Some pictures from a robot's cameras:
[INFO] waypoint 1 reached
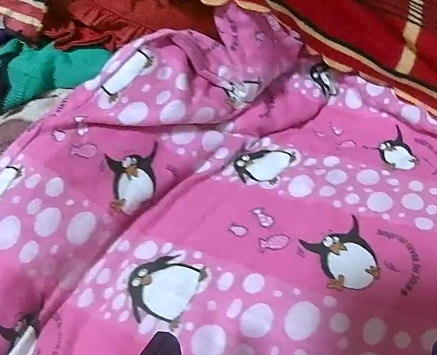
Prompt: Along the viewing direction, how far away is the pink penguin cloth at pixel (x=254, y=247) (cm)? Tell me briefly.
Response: Roughly 21.6 centimeters from the viewpoint.

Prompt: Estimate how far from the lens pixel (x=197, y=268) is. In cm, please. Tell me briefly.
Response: About 21.0 centimeters.

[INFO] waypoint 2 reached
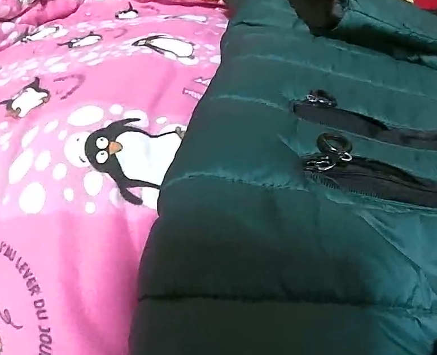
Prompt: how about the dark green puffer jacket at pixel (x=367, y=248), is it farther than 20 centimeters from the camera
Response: no

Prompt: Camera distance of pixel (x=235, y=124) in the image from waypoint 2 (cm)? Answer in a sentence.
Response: The depth is 13.6 centimeters.

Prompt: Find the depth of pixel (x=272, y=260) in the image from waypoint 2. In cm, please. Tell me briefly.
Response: Roughly 9.4 centimeters from the viewpoint.

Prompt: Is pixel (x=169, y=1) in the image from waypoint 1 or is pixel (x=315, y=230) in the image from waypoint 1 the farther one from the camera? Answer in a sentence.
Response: Pixel (x=169, y=1) in the image from waypoint 1 sits farther back.

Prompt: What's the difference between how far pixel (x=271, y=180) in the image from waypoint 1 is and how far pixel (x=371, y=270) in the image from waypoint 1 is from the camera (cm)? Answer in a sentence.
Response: Depth difference is 8.9 centimeters.

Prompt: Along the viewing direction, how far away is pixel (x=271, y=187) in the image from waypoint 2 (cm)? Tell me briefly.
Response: Looks like 11.2 centimeters.

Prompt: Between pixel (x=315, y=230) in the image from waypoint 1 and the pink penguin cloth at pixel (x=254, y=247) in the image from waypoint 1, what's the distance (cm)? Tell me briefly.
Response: About 4.2 centimeters.

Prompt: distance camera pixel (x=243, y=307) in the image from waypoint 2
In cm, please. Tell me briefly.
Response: Roughly 8.5 centimeters.

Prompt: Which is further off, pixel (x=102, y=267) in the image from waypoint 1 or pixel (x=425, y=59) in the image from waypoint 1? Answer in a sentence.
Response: Pixel (x=425, y=59) in the image from waypoint 1, it's more distant.

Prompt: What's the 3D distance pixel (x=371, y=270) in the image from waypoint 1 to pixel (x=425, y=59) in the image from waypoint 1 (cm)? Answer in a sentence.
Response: They're about 20.9 centimeters apart.

